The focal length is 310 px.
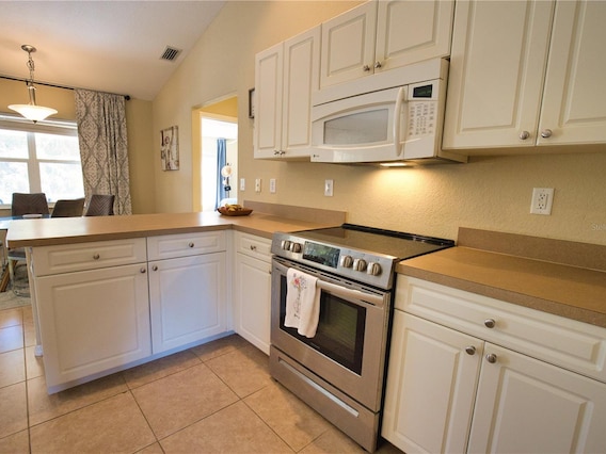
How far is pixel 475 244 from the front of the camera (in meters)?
1.61

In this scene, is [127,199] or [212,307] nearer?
[212,307]

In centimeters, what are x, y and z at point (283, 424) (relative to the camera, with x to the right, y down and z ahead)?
(-10, 102, 159)

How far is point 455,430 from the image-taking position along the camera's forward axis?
47.6 inches

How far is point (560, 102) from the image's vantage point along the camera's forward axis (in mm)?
1138

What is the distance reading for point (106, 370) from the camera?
5.93ft

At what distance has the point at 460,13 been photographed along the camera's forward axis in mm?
1323

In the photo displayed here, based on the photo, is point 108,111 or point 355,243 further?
point 108,111

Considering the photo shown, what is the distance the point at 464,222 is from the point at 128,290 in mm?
1929

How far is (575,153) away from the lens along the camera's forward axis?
1342 mm

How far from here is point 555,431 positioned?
100 cm

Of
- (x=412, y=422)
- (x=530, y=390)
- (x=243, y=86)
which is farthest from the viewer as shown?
(x=243, y=86)

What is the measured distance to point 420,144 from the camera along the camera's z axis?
1.41 metres

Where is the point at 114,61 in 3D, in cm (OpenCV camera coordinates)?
(-236, -208, 377)

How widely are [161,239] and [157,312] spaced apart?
48 centimetres

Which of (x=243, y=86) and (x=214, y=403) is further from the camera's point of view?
(x=243, y=86)

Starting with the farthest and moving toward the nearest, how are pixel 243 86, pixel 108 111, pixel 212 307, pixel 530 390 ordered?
pixel 108 111 → pixel 243 86 → pixel 212 307 → pixel 530 390

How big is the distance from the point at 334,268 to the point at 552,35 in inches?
46.5

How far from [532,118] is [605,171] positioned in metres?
0.40

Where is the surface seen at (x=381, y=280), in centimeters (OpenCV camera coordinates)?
(32, 22, 131)

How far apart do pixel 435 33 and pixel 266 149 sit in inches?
50.6

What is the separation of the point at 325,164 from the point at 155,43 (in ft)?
9.39

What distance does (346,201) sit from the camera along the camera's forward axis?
2184mm
